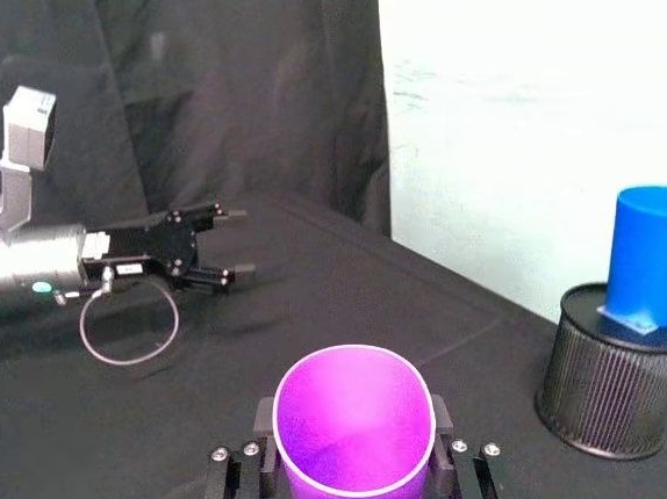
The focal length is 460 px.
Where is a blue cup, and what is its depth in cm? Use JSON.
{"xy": [653, 258], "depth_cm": 27.8}
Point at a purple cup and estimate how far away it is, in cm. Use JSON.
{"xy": [352, 426], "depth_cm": 16.9}
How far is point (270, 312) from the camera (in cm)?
51.9
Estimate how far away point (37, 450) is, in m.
0.362
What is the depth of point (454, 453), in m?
0.138
